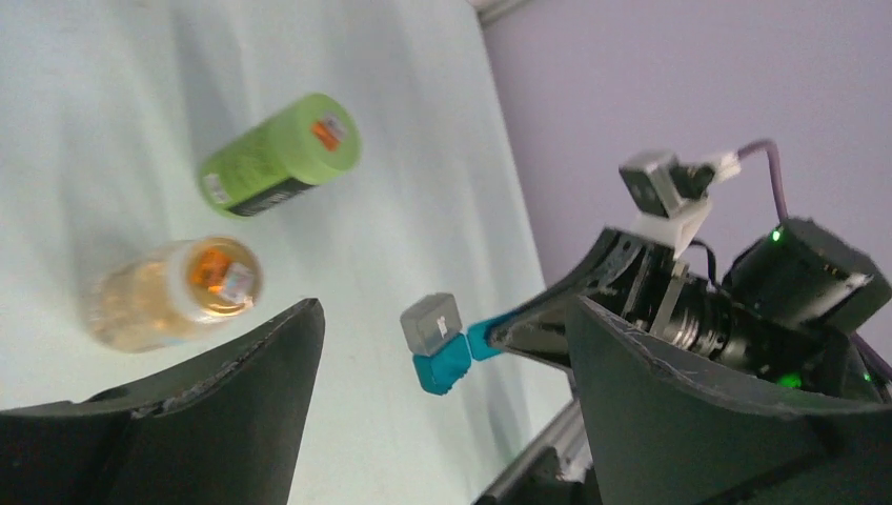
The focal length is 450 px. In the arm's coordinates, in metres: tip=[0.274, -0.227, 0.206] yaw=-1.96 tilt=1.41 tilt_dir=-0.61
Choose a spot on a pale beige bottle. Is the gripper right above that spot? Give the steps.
Pale beige bottle: pixel (162, 300)
Going straight down, the gripper lands at: (165, 375)
Gap right in the image ≈ -0.038 m
Gap up in the image ≈ 0.020 m
Image right, in the arm's axes = (cos(yaw), sin(yaw)) = (cos(-1.96), sin(-1.96)) = (-0.379, -0.925)
Image up, in the arm's axes = (-sin(yaw), cos(yaw)) = (0.925, -0.379)
Move = gap right · image right + gap up · image up = -0.038 · (-0.379, -0.925) + 0.020 · (0.925, -0.379) = (0.033, 0.028) m
Goal = tip + move = (0.274, -0.227) + (0.033, 0.028) = (0.307, -0.199) m
Distance to move = √(0.033² + 0.028²) = 0.043 m
Lined up (within 0.02 m)? 0.043 ≥ 0.02, so no
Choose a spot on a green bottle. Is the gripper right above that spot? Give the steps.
Green bottle: pixel (299, 149)
Going straight down, the gripper lands at: (165, 375)
Gap right in the image ≈ 0.001 m
Gap up in the image ≈ 0.114 m
Image right, in the arm's axes = (cos(yaw), sin(yaw)) = (cos(-1.96), sin(-1.96)) = (-0.379, -0.925)
Image up, in the arm's axes = (-sin(yaw), cos(yaw)) = (0.925, -0.379)
Move = gap right · image right + gap up · image up = 0.001 · (-0.379, -0.925) + 0.114 · (0.925, -0.379) = (0.105, -0.044) m
Goal = tip + move = (0.274, -0.227) + (0.105, -0.044) = (0.379, -0.271) m
Distance to move = √(0.105² + (-0.044)²) = 0.114 m
Lined up (within 0.02 m)? 0.114 ≥ 0.02, so no
